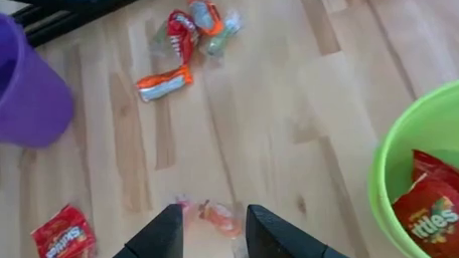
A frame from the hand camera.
Taking horizontal pixel position as a number rising toward the right, does the red packet at column 64, row 236 score lower than the green cup at column 456, row 124? yes
To keep the red packet at column 64, row 236 from colliding with the green cup at column 456, row 124, which sideways direction in the image should it not be moved, left or right? right
A scan reads the image's pixels row by row starting from the top. Which does it reach first, the green cup at column 456, row 124 or the red packet at column 64, row 236? the green cup
